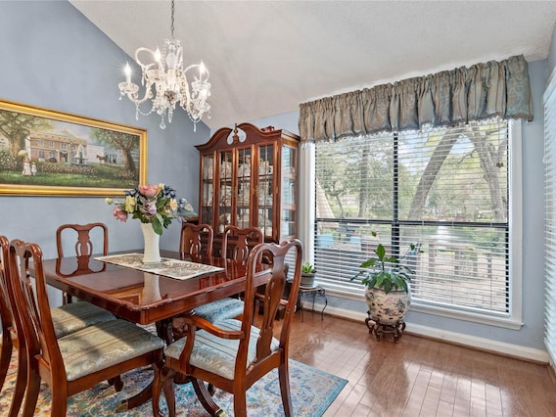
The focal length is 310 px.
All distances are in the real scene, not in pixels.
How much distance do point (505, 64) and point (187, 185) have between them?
3562 mm

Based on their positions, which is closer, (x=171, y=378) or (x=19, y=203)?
(x=171, y=378)

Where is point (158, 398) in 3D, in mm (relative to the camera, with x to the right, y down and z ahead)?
(-614, 973, 1549)

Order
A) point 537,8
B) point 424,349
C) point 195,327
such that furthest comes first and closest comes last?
1. point 424,349
2. point 537,8
3. point 195,327

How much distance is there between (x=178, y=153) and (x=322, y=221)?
2100mm

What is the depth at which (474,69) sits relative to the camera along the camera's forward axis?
250 cm

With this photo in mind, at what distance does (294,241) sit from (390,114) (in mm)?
1891

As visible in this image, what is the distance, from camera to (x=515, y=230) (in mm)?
2474

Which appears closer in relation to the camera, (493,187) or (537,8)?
(537,8)

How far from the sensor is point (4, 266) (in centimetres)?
143

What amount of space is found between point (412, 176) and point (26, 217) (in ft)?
11.9

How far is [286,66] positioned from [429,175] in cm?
175

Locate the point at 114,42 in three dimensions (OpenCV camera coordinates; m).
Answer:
(-1.82, -1.84, 3.34)

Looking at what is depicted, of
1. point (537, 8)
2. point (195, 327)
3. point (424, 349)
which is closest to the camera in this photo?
point (195, 327)

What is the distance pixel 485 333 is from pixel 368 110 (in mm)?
2200

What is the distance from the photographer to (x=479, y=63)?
8.18 ft

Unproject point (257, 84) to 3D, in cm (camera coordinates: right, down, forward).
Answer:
(-23, -139, 343)

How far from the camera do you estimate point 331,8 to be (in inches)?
94.3

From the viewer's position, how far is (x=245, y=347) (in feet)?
4.37

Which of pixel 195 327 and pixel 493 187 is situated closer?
pixel 195 327

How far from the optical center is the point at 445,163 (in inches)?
111

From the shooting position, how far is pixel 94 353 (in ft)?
4.65

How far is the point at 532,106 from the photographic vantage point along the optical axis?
2.36 metres
